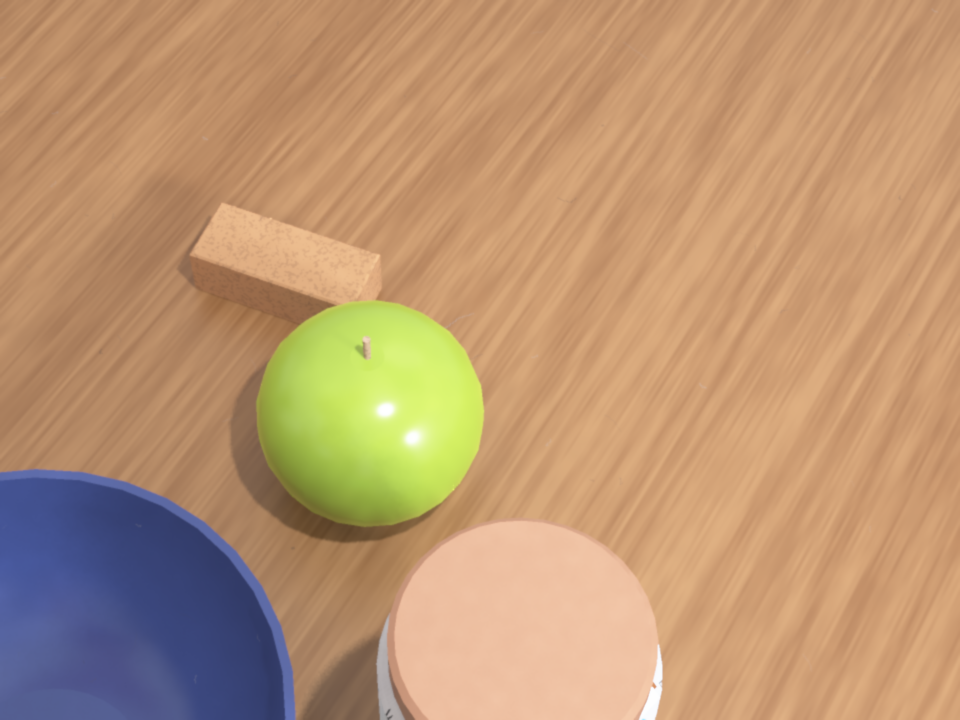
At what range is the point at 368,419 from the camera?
536 mm

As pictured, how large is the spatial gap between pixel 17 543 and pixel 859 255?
336mm

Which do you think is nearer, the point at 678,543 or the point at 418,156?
the point at 678,543

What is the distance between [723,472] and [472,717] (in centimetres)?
20.6

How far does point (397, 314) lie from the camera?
0.56m

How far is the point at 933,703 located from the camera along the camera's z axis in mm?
560

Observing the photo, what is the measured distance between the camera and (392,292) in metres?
0.64

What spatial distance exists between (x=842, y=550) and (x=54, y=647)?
0.891ft

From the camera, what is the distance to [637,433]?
613mm

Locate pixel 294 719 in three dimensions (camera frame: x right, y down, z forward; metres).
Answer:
(-0.054, 0.104, 0.486)

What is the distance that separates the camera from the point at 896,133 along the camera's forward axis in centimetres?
69.5

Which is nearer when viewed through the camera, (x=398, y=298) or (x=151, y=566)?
(x=151, y=566)

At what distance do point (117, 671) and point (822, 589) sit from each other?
0.789ft

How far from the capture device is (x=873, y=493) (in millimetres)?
602

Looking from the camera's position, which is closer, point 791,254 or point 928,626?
point 928,626

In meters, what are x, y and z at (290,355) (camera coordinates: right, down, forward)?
(-0.062, -0.001, 0.553)

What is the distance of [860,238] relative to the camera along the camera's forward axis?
0.66 meters
